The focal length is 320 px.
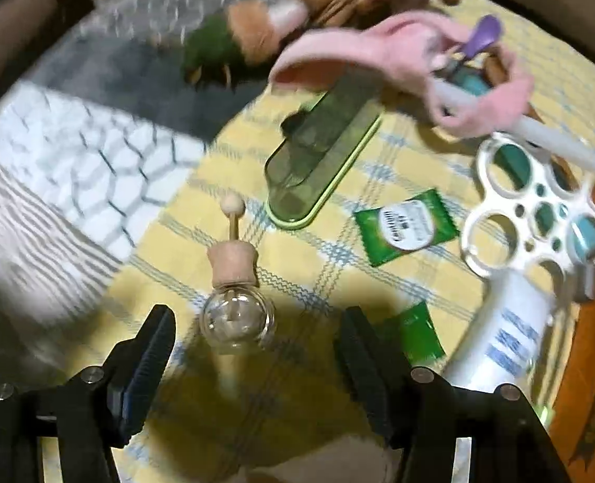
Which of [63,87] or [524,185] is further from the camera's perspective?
[63,87]

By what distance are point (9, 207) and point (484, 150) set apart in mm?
356

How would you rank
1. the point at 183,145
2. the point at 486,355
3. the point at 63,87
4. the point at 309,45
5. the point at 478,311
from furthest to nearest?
the point at 63,87, the point at 183,145, the point at 309,45, the point at 478,311, the point at 486,355

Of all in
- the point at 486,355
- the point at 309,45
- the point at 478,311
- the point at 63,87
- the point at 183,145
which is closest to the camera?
the point at 486,355

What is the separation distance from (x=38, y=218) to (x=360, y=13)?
28.4cm

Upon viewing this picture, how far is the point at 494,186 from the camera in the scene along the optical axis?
16.5cm

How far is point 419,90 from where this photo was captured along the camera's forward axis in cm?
16.7

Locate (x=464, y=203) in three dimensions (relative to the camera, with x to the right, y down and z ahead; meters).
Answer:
(0.101, -0.021, 0.175)

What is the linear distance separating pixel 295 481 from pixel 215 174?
0.176m

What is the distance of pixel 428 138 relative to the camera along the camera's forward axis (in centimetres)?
19.3

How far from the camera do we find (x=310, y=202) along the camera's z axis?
171 millimetres

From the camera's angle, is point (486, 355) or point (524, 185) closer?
point (486, 355)

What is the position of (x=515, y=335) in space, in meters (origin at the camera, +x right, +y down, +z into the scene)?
(0.108, 0.046, 0.128)

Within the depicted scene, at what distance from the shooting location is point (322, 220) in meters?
0.177

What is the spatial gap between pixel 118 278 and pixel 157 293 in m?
0.028

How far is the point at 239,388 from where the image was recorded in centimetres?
14.6

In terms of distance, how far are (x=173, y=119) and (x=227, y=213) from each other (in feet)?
0.312

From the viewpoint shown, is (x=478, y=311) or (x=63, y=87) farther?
(x=63, y=87)

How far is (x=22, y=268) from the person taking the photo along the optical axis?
17.1 cm

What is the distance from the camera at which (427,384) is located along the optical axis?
0.244 feet

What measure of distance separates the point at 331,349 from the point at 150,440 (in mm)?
107

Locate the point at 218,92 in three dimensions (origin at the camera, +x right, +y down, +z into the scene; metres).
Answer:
(-0.057, -0.112, 0.219)

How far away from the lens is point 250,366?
0.492 feet
